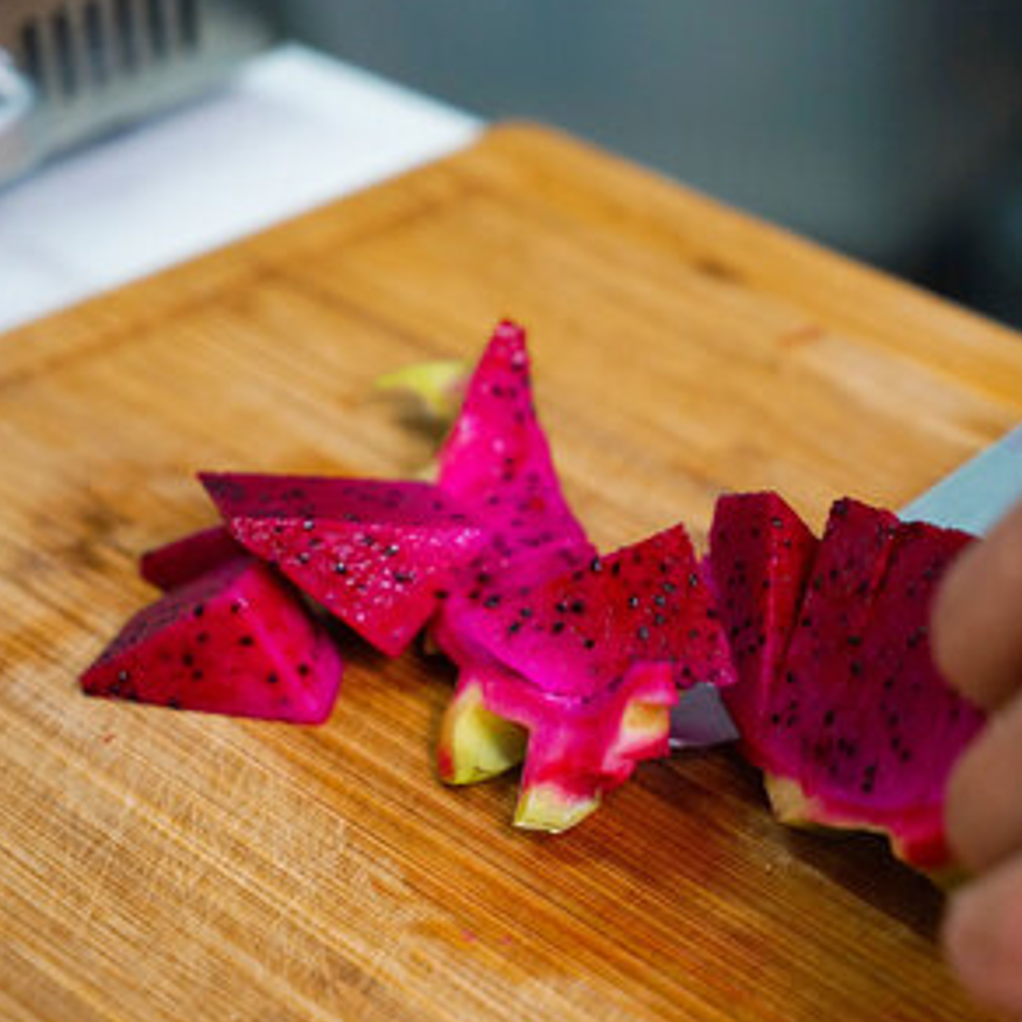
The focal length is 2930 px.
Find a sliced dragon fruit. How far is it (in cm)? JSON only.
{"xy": [848, 673], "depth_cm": 49.0}
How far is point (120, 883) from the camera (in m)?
0.472
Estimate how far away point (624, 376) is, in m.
0.600
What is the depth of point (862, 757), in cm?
47.3
